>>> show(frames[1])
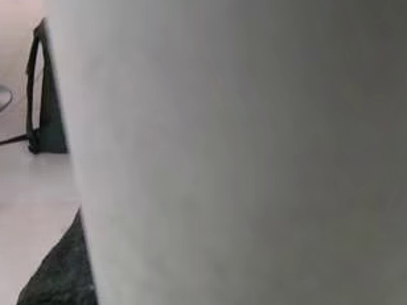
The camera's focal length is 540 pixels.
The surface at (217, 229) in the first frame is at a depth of two inches.
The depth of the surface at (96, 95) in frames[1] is two inches.
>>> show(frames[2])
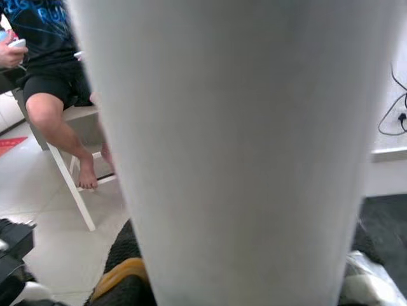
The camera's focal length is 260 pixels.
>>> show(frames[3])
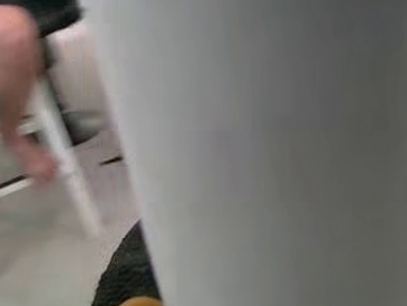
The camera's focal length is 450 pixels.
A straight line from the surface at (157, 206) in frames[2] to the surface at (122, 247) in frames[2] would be one inch long.
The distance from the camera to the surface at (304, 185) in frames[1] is two inches.
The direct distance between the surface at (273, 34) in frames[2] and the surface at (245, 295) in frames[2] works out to two inches.
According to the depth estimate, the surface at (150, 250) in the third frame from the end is two inches from the camera.
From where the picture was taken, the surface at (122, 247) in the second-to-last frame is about three inches away.
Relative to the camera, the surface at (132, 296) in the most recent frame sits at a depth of three inches.
